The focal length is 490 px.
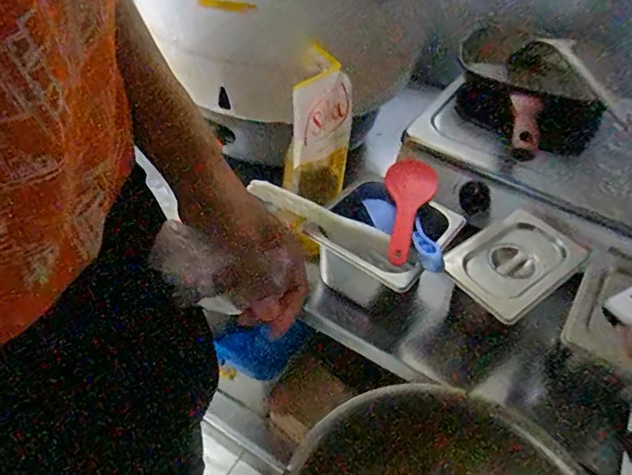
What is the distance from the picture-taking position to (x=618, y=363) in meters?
0.508

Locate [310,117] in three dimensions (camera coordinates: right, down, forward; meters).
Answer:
(-0.007, -0.139, 0.574)

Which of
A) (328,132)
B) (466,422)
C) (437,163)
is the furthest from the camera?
(437,163)

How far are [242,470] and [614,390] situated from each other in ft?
3.137

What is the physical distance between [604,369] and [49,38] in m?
0.614

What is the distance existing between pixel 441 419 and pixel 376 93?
579 mm

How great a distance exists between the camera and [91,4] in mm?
397

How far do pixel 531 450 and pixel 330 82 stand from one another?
0.456 meters

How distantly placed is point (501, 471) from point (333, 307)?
0.279m

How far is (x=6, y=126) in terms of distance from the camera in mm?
409

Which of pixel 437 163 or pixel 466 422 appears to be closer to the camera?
pixel 466 422

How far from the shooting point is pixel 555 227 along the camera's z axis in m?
0.603

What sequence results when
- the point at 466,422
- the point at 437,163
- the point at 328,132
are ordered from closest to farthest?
the point at 466,422 < the point at 328,132 < the point at 437,163

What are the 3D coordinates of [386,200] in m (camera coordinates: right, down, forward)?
(0.097, -0.049, 0.680)

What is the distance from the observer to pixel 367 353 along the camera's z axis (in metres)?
0.647

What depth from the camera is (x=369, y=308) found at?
0.653 meters

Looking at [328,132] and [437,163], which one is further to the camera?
[437,163]

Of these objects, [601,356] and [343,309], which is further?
[343,309]

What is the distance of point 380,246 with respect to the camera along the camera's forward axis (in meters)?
0.598

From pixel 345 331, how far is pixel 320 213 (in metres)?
0.163

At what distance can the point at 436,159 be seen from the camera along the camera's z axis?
76.3cm

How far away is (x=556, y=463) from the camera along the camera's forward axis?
0.436 metres

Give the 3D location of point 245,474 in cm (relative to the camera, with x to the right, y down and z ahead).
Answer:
(-17.4, 58.9, 120.5)
